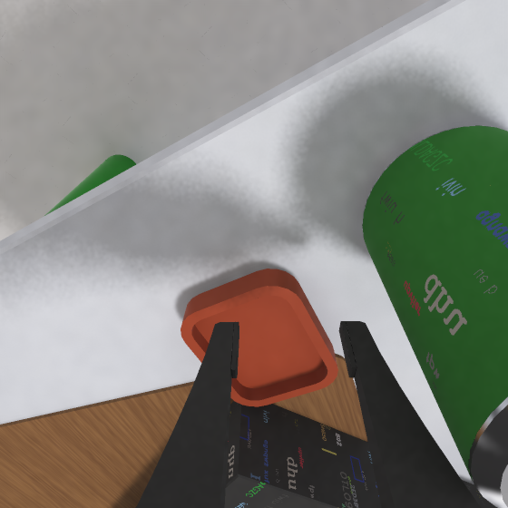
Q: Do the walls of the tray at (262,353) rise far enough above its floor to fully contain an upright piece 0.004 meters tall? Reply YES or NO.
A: YES.
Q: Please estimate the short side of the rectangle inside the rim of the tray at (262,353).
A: About 0.053 meters.
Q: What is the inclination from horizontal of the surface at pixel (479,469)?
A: About 45 deg.
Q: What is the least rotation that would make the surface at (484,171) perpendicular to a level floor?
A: About 0 deg.
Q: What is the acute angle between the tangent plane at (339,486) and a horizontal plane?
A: About 90 deg.
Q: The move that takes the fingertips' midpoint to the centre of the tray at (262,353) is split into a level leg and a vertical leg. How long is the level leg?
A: About 0.050 meters.
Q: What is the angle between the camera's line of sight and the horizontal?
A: About 58 deg.
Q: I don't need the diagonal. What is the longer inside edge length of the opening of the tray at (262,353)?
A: About 0.067 meters.
